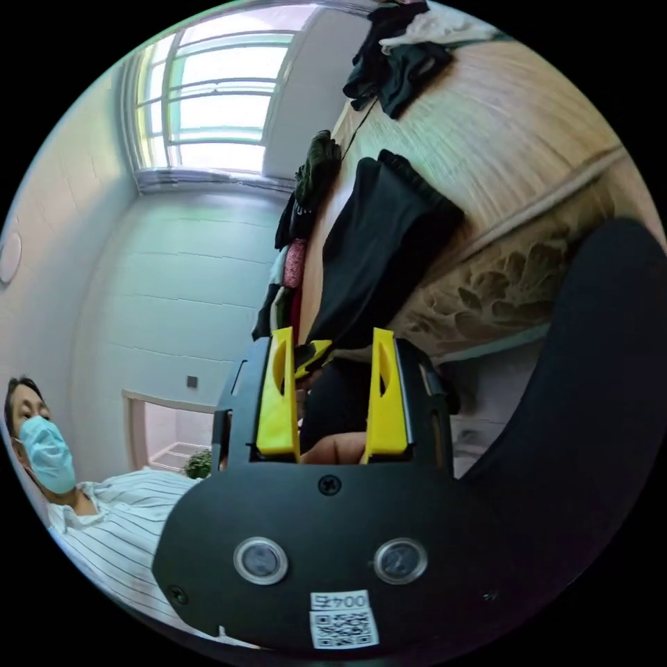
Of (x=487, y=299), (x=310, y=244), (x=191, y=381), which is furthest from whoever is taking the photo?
(x=191, y=381)

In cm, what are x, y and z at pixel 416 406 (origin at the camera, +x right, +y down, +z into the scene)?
(3.3, 2.8, 7.1)

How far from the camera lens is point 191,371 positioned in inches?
54.11

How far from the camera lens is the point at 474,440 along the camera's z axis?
1.587 feet

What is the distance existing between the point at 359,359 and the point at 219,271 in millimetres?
1767

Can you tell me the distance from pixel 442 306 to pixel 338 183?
0.640 m

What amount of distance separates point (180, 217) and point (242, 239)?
85.7 centimetres

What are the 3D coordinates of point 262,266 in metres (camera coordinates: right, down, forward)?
(-0.711, -0.700, 1.773)

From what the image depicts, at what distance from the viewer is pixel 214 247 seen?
161.5 centimetres

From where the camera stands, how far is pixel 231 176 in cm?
158.7

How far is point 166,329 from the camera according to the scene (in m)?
1.333

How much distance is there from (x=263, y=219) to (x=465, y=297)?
2310 mm

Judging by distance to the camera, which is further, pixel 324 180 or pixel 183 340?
pixel 183 340

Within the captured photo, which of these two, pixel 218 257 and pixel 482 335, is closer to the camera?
pixel 482 335

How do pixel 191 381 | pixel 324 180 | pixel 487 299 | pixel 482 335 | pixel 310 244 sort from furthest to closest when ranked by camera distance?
pixel 191 381 > pixel 310 244 > pixel 324 180 > pixel 482 335 > pixel 487 299

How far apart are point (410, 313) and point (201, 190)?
9.281 ft

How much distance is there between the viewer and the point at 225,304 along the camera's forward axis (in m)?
1.581

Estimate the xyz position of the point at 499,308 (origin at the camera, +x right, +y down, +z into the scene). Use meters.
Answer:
(0.162, -0.029, 0.149)

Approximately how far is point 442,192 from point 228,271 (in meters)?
1.931

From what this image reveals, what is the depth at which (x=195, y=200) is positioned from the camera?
1581 mm

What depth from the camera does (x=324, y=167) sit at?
56.9 centimetres

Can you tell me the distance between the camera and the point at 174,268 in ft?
4.700

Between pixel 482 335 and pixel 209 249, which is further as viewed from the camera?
pixel 209 249
